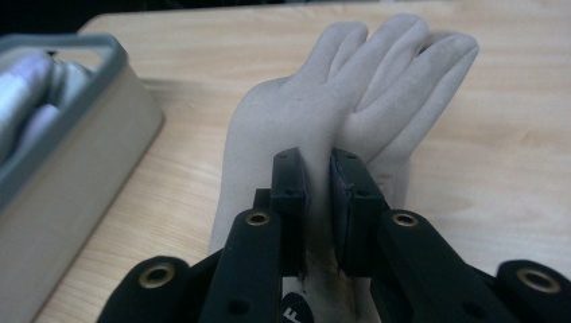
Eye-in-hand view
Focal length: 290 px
What's the camera depth reading for the point at (533, 76)? 23.7 centimetres
The point at (117, 300) — depth? 5.0 centimetres
What's the z-distance of the point at (500, 154) from the camera? 20.8 centimetres
The point at (34, 70) nearer to the lens than the point at (325, 263)? Reply YES or NO. NO
Seen from the camera, which is farther off, the point at (81, 74) or the point at (478, 139)? the point at (81, 74)
Please determine how far apart the point at (81, 74) and the point at (500, 154) are. 37.4 centimetres
